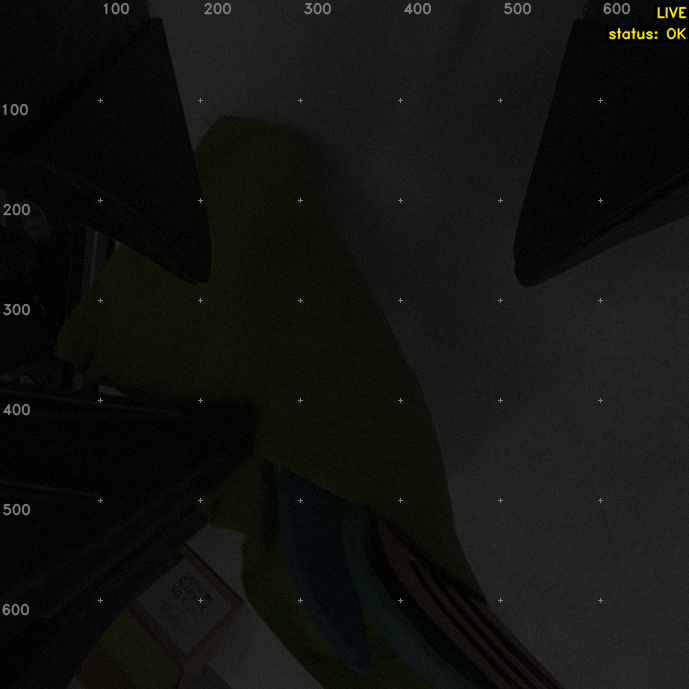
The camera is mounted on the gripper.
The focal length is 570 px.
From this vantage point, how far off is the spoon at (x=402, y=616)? I'd estimate 9 cm.
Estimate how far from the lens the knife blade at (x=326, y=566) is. It's about 11 cm away.
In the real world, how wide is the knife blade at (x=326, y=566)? My estimate is 1 cm.
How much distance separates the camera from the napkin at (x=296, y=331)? 15 cm from the camera.
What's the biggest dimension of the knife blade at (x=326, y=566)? About 3 cm, I think.
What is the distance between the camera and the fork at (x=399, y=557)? The fork at (x=399, y=557) sits about 11 cm away.
